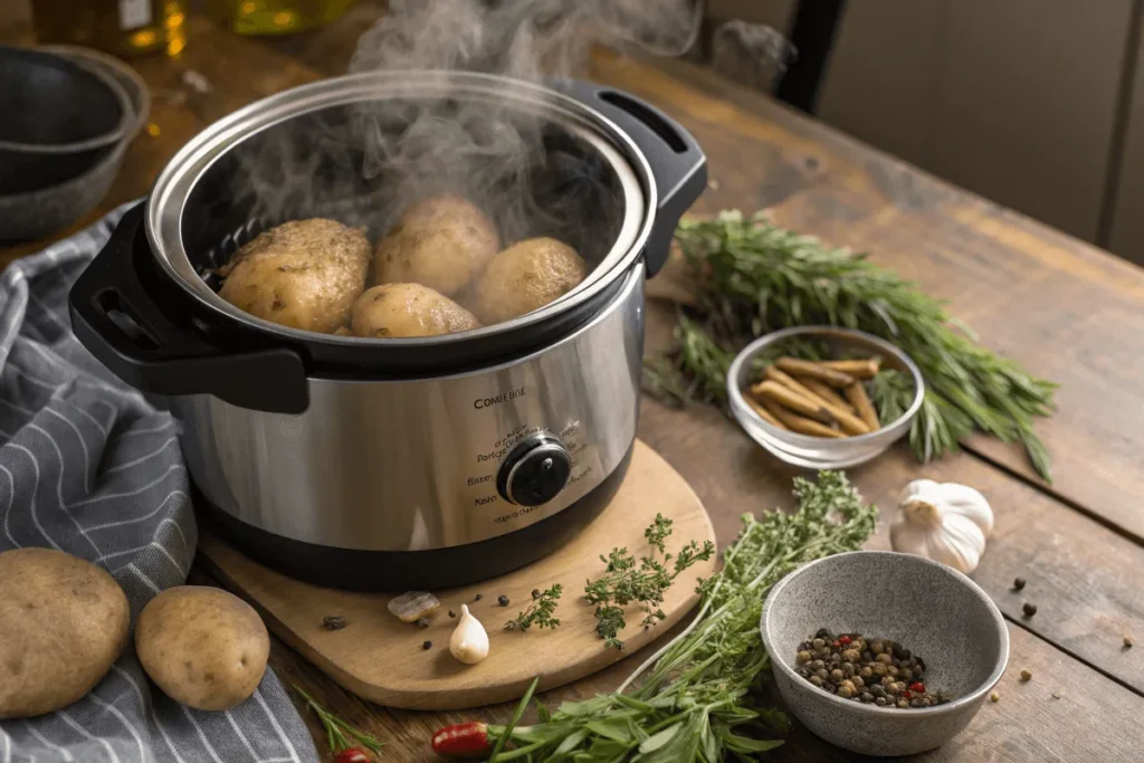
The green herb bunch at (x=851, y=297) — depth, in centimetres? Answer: 102.1 centimetres
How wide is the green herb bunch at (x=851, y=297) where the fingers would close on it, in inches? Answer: 4.2 inches
